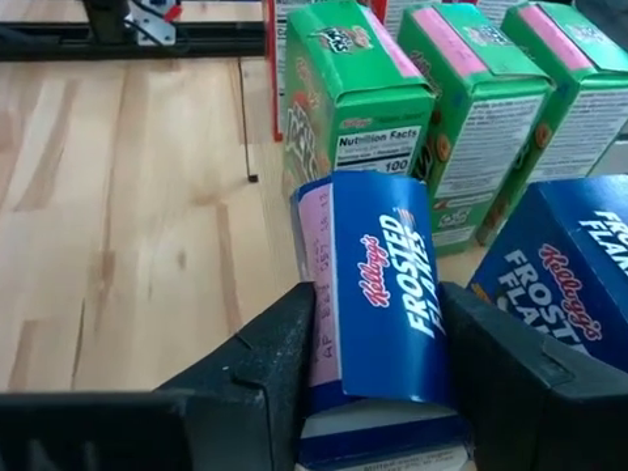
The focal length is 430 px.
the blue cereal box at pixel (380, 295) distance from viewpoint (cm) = 9.0
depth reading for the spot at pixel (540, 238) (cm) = 13.0
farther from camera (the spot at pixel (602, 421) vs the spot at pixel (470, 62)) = spot at pixel (470, 62)
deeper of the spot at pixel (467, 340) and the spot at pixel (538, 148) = spot at pixel (538, 148)
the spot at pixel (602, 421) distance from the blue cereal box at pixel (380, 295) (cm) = 4.8
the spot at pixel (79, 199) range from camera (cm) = 46.2
